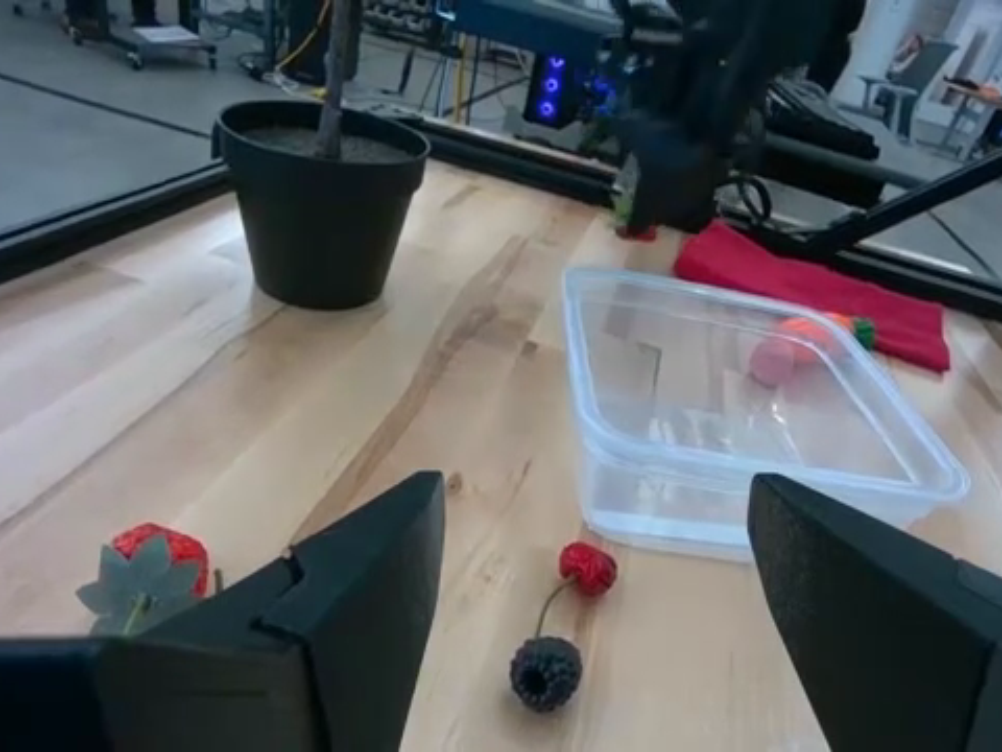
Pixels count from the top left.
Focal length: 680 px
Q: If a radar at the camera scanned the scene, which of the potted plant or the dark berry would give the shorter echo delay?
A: The dark berry
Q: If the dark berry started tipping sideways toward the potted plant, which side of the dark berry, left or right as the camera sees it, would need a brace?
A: Left
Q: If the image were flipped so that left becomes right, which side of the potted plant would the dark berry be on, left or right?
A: Left
